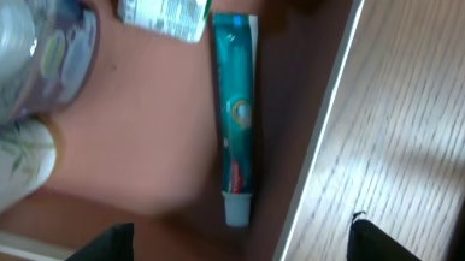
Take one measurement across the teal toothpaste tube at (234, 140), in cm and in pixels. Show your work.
True size ≈ 14.6 cm
Edges: (234, 13), (234, 226)
Size in pixels = 226 − 13 = 213 px
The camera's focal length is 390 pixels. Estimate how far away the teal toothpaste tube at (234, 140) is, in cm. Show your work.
Depth = focal length × true size / size in pixels = 390 × 14.6 / 213 = 26.7 cm
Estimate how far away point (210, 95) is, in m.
0.281
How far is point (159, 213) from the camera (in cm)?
27.9
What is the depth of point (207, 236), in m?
0.279
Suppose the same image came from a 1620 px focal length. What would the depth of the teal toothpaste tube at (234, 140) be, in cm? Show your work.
Depth = focal length × true size / size in pixels = 1620 × 14.6 / 213 = 111.0 cm
